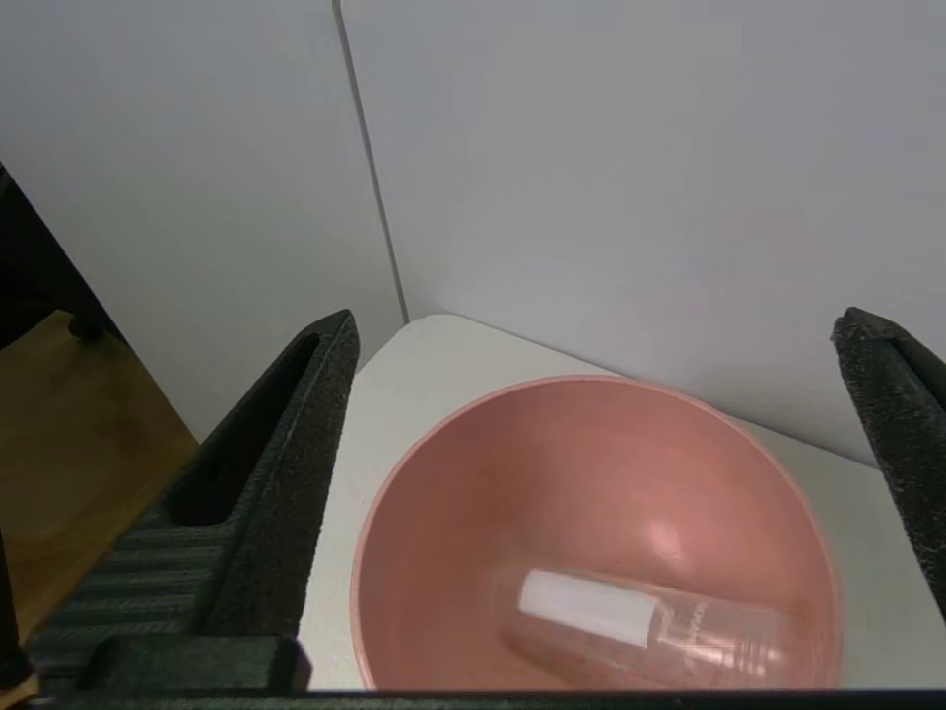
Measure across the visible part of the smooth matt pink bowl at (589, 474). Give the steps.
Actual size ≈ 14.9 cm
Edges: (363, 533), (820, 533)
Size in the image = 820 − 363 = 457 px
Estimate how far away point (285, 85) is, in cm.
31.8
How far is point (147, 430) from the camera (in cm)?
131.0
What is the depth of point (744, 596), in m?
0.229
